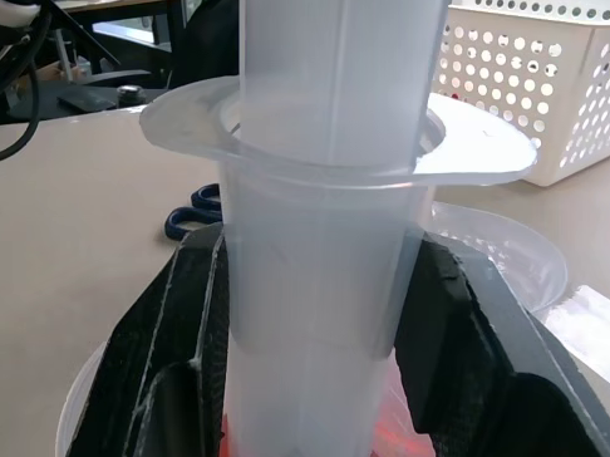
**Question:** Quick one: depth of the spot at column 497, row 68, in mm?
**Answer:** 426

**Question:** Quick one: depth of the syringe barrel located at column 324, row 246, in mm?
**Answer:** 77

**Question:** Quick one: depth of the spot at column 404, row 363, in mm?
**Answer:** 87

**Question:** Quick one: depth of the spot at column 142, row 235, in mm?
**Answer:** 366

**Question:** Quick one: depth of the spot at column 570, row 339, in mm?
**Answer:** 272

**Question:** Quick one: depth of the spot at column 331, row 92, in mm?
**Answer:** 68

